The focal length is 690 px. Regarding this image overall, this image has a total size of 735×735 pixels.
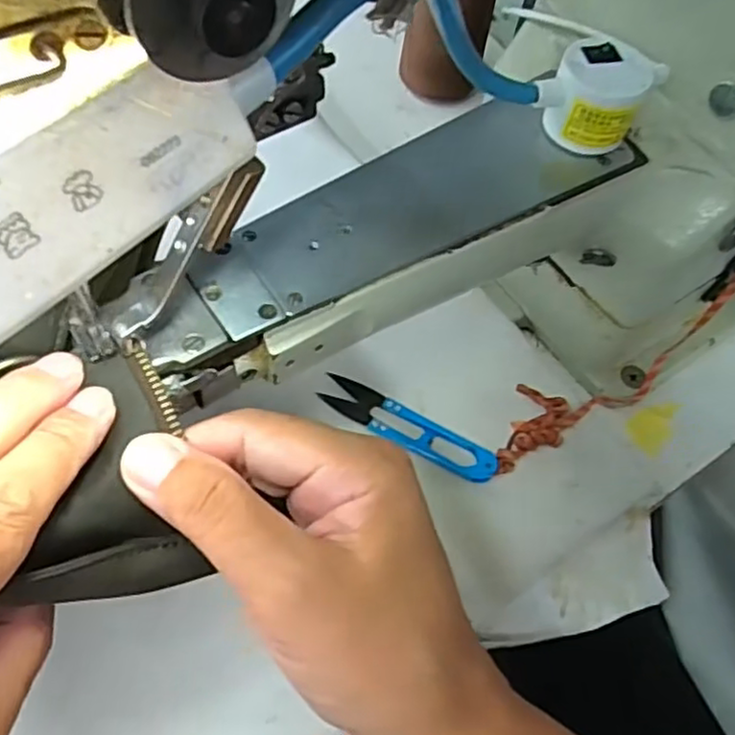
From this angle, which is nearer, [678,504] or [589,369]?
[589,369]

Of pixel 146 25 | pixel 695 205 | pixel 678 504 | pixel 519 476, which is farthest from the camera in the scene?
pixel 678 504

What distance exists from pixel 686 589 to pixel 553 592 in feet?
1.308

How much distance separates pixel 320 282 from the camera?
0.819ft

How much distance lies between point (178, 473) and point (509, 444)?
210 mm

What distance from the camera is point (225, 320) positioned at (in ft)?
0.782

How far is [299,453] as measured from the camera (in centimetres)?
21.4

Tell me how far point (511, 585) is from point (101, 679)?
19.2 cm

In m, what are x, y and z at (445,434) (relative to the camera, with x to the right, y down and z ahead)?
(0.042, 0.036, 0.367)

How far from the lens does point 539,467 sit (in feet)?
1.176

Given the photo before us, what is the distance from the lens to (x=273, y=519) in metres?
0.195

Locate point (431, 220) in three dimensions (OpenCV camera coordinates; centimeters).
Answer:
(2.5, -5.8, 26.9)

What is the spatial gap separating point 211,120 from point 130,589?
142mm

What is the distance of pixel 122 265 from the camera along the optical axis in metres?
0.239

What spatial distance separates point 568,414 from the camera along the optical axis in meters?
0.373

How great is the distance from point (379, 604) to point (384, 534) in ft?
0.064

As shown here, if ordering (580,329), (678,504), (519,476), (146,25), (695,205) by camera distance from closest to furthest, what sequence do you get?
(146,25)
(695,205)
(519,476)
(580,329)
(678,504)

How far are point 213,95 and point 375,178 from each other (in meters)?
0.153

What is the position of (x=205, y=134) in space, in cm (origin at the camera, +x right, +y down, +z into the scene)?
(-3.0, -4.3, 12.6)

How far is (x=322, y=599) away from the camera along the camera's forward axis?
0.189 meters

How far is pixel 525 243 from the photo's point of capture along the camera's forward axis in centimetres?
28.7

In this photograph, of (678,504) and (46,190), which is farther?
(678,504)

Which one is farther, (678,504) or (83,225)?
(678,504)
